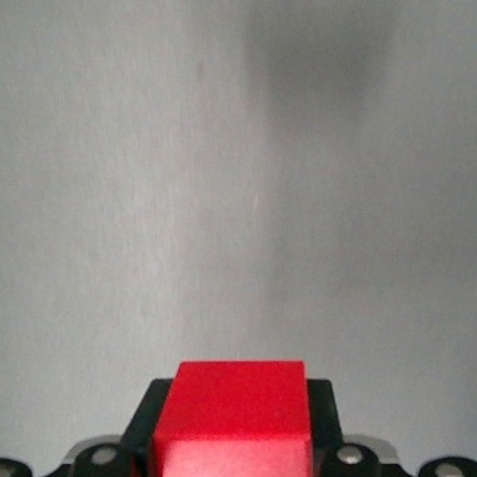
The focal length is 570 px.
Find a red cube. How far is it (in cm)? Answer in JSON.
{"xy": [230, 455], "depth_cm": 12.5}
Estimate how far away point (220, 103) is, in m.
0.226
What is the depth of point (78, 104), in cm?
22.4
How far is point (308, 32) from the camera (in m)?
0.214
